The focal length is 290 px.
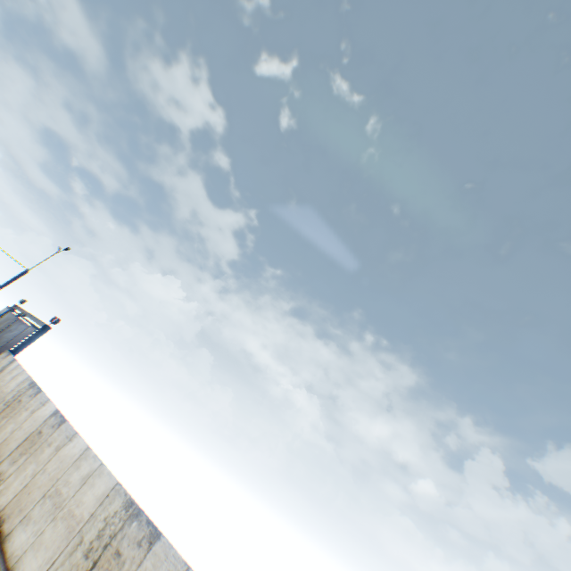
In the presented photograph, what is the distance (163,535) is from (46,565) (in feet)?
11.4

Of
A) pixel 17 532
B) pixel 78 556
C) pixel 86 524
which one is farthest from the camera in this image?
pixel 17 532

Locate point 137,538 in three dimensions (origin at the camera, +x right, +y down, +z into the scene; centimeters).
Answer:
(-375, 642, 725)

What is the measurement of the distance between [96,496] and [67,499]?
1.18m

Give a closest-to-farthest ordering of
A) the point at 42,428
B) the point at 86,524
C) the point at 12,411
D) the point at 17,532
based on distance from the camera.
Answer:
the point at 86,524 < the point at 17,532 < the point at 42,428 < the point at 12,411

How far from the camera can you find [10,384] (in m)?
15.4

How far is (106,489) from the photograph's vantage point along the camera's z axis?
861 centimetres

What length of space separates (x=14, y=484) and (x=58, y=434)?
1.75m

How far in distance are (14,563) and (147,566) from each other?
4535mm

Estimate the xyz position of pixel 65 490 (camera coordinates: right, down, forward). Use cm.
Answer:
(-701, 653, 910)

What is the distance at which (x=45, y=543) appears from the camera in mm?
7992

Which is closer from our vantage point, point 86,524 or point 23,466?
point 86,524

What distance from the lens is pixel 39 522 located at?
856cm

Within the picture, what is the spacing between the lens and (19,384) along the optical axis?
15078 millimetres

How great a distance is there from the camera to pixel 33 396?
45.2 ft

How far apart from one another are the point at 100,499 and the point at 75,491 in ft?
4.03

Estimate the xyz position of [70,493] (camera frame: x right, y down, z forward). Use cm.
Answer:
(-675, 652, 894)

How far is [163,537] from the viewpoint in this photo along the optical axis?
7051mm

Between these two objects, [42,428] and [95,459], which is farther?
[42,428]

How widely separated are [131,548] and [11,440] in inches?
353

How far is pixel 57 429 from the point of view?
448 inches

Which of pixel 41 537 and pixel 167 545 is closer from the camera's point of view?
pixel 167 545

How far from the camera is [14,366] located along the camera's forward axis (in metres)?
16.9
